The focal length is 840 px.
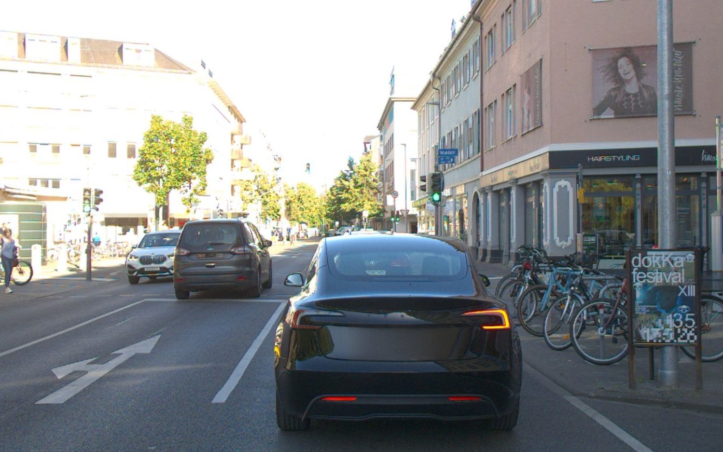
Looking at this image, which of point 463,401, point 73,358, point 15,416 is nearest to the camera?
point 463,401

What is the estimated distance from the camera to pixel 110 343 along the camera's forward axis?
1162cm

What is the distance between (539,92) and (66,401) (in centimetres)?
2313

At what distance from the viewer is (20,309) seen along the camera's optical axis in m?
17.7

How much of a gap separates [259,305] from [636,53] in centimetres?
1560

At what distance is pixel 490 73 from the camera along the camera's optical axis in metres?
37.0

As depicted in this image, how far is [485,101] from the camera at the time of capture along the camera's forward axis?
38.5 m

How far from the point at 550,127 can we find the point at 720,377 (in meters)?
19.2

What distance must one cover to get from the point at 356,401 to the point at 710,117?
22.9m

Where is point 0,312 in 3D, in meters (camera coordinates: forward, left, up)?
(17.47, 7.50, -1.70)

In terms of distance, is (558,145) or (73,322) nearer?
(73,322)

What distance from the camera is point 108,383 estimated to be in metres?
8.45

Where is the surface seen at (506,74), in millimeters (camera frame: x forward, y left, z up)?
(33509, -5834, 5769)

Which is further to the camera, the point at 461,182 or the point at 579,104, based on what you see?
the point at 461,182

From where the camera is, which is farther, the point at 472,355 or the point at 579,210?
the point at 579,210

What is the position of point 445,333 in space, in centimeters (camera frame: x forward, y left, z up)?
(560, -57, -68)

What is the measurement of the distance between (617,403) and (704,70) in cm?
2069

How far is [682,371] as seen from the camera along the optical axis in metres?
7.87

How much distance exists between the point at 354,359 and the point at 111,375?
4.23 m

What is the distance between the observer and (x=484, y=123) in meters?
38.6

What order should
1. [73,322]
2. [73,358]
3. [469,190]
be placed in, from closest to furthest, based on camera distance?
1. [73,358]
2. [73,322]
3. [469,190]

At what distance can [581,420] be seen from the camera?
6779mm

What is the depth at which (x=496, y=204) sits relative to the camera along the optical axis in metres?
36.7
